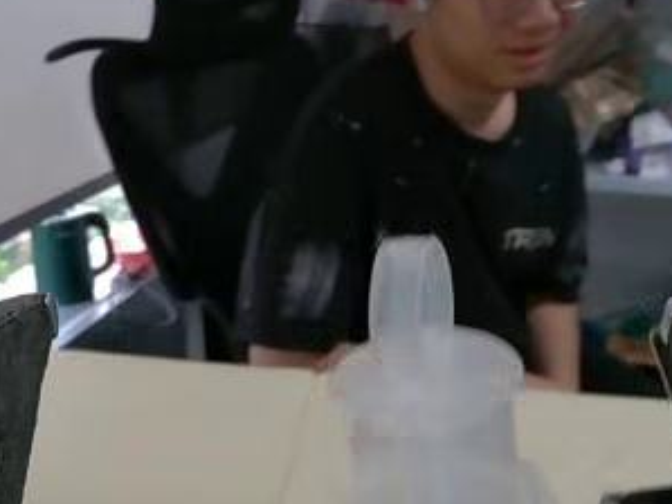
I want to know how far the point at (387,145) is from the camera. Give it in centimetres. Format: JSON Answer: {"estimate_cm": 92.4}
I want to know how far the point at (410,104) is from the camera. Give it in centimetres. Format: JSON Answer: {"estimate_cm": 93.3}
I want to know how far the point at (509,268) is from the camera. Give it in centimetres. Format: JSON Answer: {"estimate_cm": 100.5}
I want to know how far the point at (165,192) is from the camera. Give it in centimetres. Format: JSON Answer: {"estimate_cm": 107.4}
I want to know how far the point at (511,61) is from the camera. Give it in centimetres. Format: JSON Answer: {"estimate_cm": 86.6}
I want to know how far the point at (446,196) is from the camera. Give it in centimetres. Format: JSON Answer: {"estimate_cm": 94.4}
